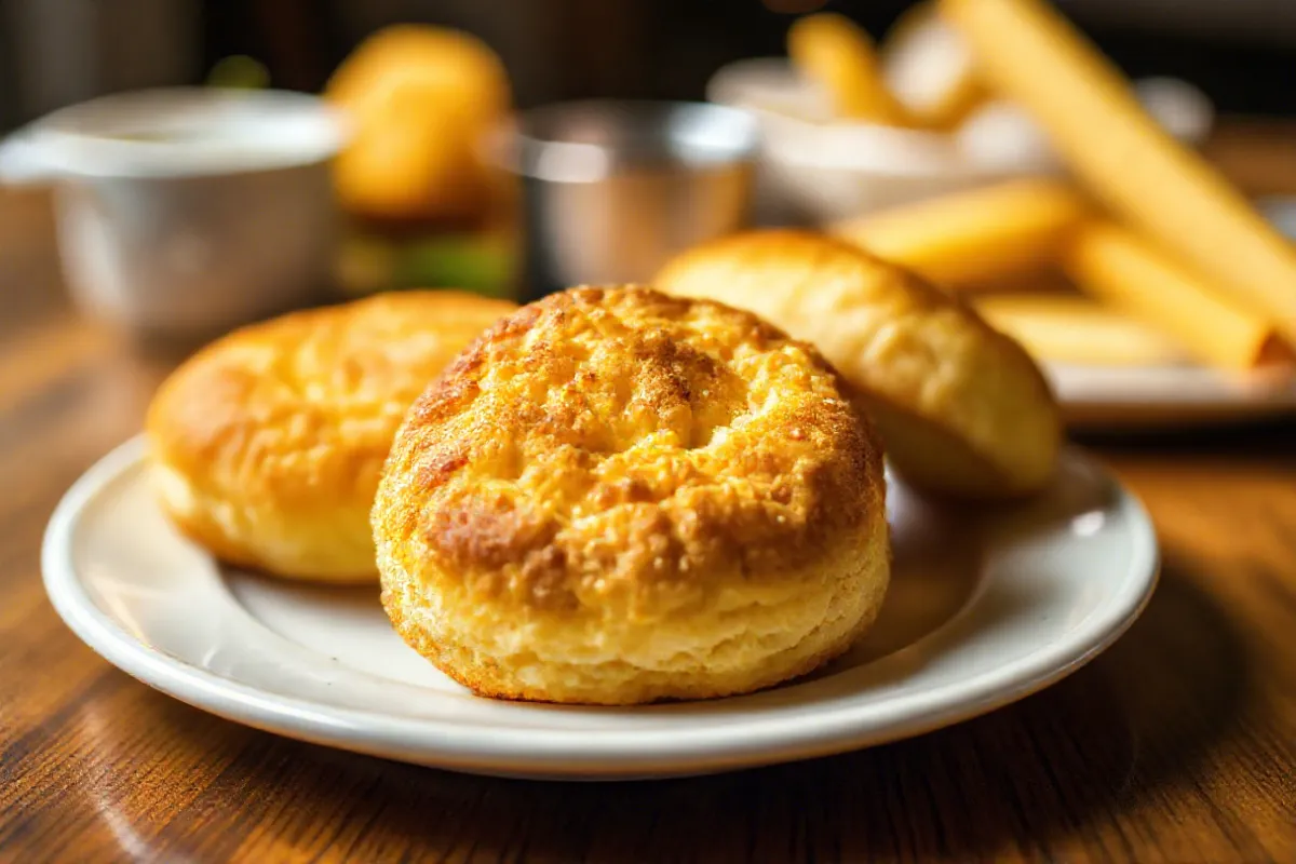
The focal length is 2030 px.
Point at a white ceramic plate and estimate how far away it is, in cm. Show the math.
Pixel: (401, 705)
Opposite edges: (90, 643), (1132, 619)
Apparent size = √((1132 − 90)² + (643 − 619)²) = 1042 px
Real size ≈ 16.0 cm
Depth = focal length × real size ÷ apparent size = 2030 × 16.0 ÷ 1042 = 31.2 cm
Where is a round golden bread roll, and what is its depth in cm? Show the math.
Pixel: (634, 505)
Opposite edges: (374, 521), (882, 494)
Apparent size = √((882 − 374)² + (521 − 494)²) = 509 px
Real size ≈ 7.5 cm
Depth = focal length × real size ÷ apparent size = 2030 × 7.5 ÷ 509 = 29.9 cm
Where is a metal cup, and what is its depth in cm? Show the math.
Pixel: (624, 187)
Opposite edges: (526, 218), (754, 145)
Apparent size = √((754 − 526)² + (218 − 145)²) = 239 px
Real size ≈ 5.9 cm
Depth = focal length × real size ÷ apparent size = 2030 × 5.9 ÷ 239 = 50.1 cm
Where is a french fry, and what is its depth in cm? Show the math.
Pixel: (972, 231)
Opposite edges: (829, 231), (1083, 215)
Apparent size = √((1083 − 829)² + (231 − 215)²) = 255 px
Real size ≈ 6.0 cm
Depth = focal length × real size ÷ apparent size = 2030 × 6.0 ÷ 255 = 47.8 cm
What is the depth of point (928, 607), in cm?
33.3
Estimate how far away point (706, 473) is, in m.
0.300
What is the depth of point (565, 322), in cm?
32.1
